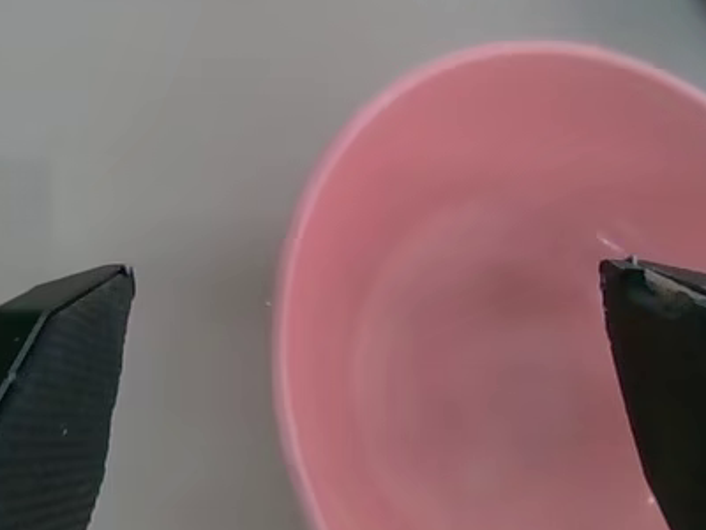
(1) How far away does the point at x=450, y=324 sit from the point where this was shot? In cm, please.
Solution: 17.7
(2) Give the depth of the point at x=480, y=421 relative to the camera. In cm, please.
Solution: 17.2
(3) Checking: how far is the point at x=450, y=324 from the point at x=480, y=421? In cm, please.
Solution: 2.4
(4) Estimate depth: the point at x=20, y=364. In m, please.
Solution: 0.065
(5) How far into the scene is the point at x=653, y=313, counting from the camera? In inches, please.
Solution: 3.5
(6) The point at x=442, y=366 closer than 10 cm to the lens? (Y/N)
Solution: N
